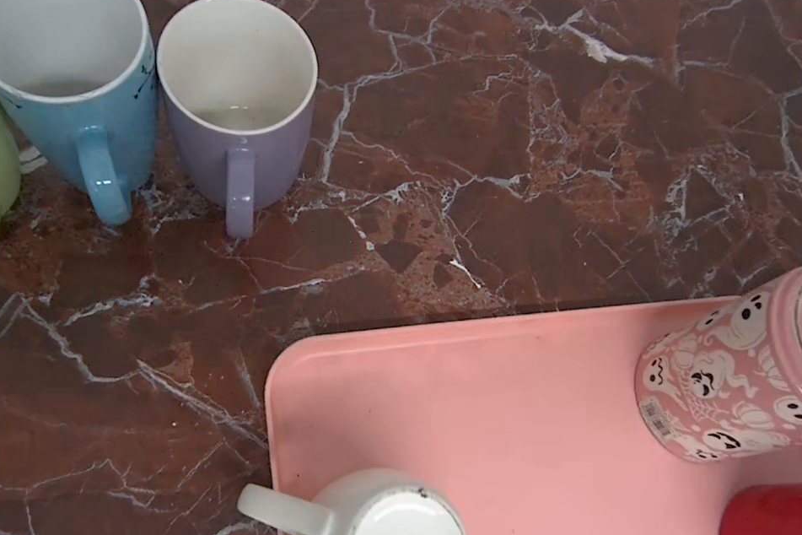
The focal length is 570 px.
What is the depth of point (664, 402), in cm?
36.6
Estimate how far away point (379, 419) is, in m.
0.353
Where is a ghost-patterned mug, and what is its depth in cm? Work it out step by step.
Pixel: (794, 365)
Edge pixels: (757, 289), (788, 445)
Size in the image = sqrt((788 - 757)**2 + (445 - 289)**2) = 159 px
Real size ~ 8.1 cm
Depth = focal length * real size / size in the image = 570 * 8.1 / 159 = 29.0 cm
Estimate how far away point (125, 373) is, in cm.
33.5
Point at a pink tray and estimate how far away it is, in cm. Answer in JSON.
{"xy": [491, 404], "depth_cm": 37.0}
